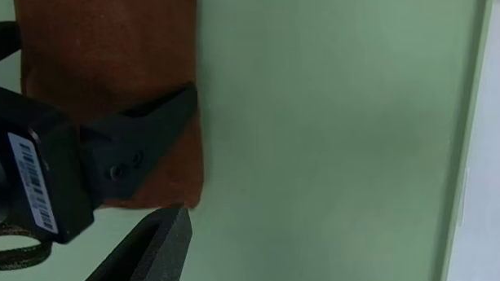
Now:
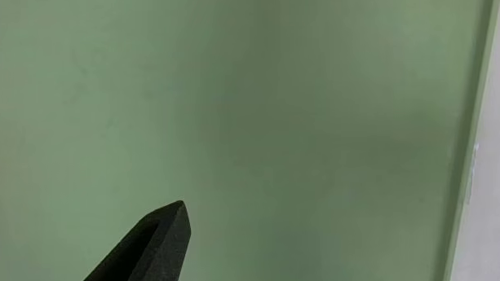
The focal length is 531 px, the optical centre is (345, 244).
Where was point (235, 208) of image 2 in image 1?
[240, 231]
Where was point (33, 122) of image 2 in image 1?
hidden
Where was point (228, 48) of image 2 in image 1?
[232, 80]
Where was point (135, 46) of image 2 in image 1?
hidden
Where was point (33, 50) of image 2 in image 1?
hidden
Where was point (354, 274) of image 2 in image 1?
out of view
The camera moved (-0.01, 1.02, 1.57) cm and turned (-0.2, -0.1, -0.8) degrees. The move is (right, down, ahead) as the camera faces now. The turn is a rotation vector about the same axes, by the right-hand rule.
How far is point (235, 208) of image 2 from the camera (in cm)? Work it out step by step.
Same point in image 1: (240, 231)
Lens distortion: small
Without the rotation = (240, 231) rotated by (0.2, 0.1, 0.8) degrees = (241, 228)
Parallax in y = 228 − 208 = 20 px
Pixels from centre = 228 − 244 = -16 px
Depth = (focal length × move down − pixels from centre × move ahead) / parallax = (531 × 1.02 − (-16) × 1.57) / 20 = (541.62 − (-25.12)) / 20 = 566.74 / 20 = 28.3 cm
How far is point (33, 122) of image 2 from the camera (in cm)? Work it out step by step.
Same point in image 1: hidden, so can't triangulate
Depth by eye ≈ 28.6 cm
